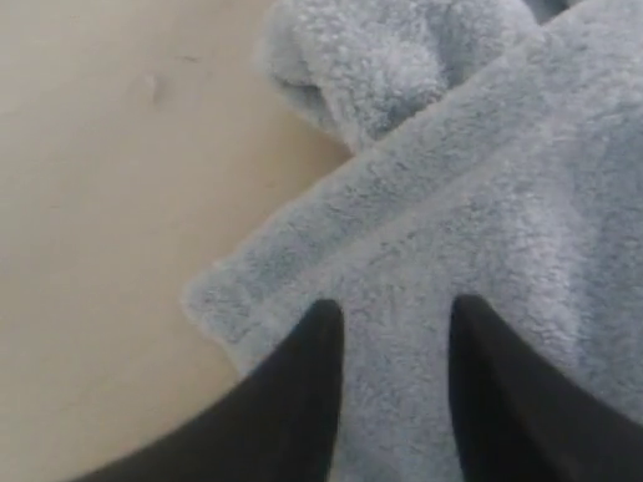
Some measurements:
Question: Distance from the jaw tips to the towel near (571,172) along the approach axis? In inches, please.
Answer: 2.2

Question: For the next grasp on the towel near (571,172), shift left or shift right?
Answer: right

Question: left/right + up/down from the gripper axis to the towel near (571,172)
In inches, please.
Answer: right 1.8; up 0.9

